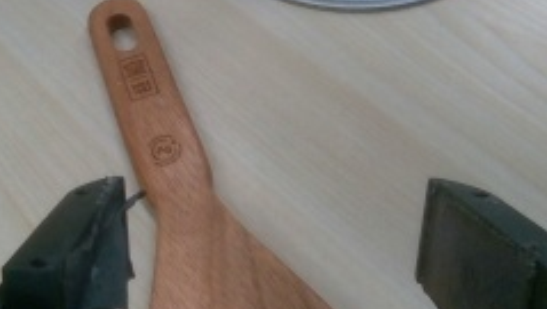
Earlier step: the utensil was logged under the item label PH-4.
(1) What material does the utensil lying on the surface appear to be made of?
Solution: Brown wood
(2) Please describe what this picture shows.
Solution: A wooden spatula with dark markings on its handle lies on a pale wood-grain surface between two dark gripper fingers, with the edge of a grey object visible at the top.
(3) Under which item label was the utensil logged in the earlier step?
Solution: The utensil was logged under the item label PH-4.
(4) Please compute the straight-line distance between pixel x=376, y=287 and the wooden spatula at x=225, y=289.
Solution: Roughly 47 mm in a straight line.
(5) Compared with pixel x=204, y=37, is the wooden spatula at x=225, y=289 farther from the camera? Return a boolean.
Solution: False
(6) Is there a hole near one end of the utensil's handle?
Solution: Yes, there is.
